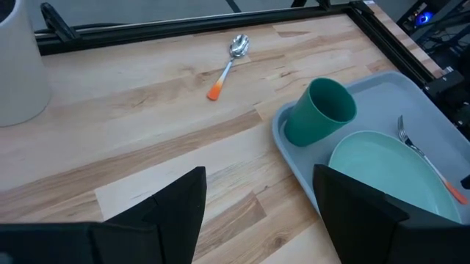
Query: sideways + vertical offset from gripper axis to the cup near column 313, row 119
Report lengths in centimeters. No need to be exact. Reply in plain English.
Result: The sideways and vertical offset from the gripper's axis to the cup near column 313, row 119 is 10 centimetres to the right and 4 centimetres down.
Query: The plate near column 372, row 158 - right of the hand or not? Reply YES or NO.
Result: YES.
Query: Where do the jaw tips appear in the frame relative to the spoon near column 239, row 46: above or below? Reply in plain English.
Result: The jaw tips appear below the spoon near column 239, row 46 in the frame.
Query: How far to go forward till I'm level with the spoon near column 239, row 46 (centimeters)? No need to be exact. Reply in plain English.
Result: 40 centimetres in the pointing direction.
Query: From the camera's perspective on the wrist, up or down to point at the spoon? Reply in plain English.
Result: Up.
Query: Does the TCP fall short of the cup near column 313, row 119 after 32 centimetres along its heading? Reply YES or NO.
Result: NO.
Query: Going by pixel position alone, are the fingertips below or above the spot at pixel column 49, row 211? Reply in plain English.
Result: The fingertips appear above the spot at pixel column 49, row 211 in the photo.
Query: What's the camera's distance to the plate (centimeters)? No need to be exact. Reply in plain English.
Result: Looks like 44 centimetres.
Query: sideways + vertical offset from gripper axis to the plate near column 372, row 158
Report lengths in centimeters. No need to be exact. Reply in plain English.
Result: It's 24 centimetres to the right and 13 centimetres down.
